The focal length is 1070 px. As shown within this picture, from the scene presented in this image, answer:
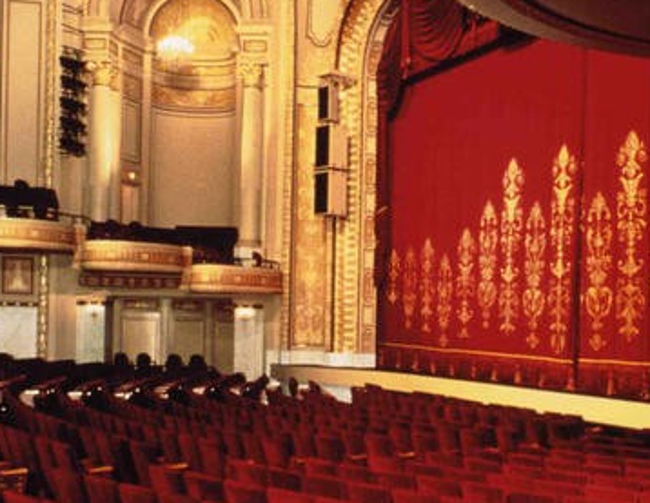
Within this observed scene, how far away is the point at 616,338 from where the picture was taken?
14179mm

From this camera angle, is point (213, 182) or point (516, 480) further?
point (213, 182)

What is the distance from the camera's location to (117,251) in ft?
66.6

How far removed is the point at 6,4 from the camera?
74.2 ft

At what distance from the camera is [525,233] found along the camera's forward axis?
1626cm

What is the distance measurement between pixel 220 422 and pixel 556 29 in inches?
249

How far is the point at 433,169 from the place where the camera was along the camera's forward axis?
19.0 metres

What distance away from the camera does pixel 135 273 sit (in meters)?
21.4

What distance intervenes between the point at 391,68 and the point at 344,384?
19.9 feet

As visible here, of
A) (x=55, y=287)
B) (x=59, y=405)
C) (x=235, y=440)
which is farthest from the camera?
(x=55, y=287)

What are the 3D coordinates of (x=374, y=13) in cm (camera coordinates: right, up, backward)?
(96, 463, -2053)

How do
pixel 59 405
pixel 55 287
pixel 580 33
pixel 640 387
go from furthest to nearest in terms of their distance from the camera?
pixel 55 287 > pixel 640 387 > pixel 59 405 > pixel 580 33

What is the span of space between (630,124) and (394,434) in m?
6.34

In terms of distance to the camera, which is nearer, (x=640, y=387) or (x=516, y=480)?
(x=516, y=480)

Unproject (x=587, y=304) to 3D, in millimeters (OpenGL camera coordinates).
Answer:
(3648, -738, -14704)

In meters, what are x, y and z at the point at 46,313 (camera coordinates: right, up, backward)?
(-5.59, -1.22, -22.17)

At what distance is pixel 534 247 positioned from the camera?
1602 centimetres

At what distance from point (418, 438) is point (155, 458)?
2885 millimetres

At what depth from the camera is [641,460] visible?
8.57m

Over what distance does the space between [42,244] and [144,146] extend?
17.8 ft

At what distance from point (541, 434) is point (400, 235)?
29.2ft

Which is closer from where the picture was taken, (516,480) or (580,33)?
(580,33)

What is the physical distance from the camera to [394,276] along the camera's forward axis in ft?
66.4
